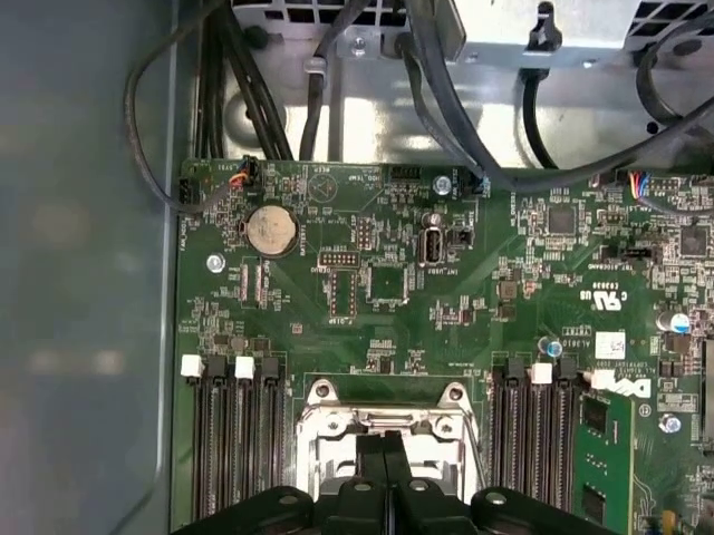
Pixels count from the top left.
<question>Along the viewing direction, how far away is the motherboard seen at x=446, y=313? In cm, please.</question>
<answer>About 18.7 centimetres from the camera.</answer>
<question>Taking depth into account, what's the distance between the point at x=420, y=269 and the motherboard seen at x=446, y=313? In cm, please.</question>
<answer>Approximately 2.2 centimetres.</answer>
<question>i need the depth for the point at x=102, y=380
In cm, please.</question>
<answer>Depth: 13.6 centimetres.</answer>
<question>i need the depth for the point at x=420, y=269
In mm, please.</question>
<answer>Maybe 187 millimetres.</answer>
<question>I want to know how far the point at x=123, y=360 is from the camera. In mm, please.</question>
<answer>I'd say 149 millimetres.</answer>
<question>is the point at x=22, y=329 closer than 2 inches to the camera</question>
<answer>No</answer>
